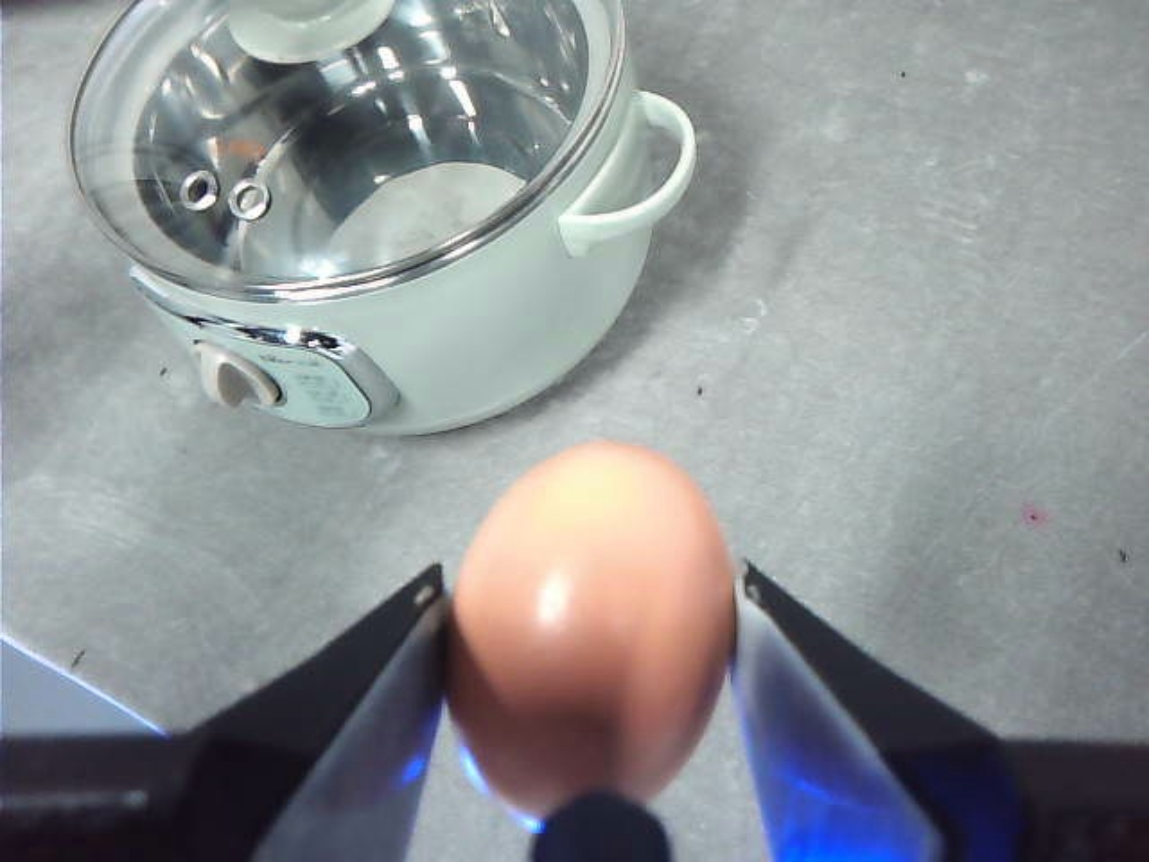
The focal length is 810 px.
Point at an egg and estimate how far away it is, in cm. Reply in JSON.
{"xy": [593, 627], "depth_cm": 10.4}
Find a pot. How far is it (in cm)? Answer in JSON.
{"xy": [385, 207], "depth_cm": 46.3}
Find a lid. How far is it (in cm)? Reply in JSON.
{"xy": [273, 148], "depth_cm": 43.9}
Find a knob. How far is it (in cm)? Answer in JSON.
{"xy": [234, 381], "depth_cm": 33.6}
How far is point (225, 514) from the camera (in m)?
0.410
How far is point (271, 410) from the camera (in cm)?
35.8
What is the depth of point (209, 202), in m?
0.404
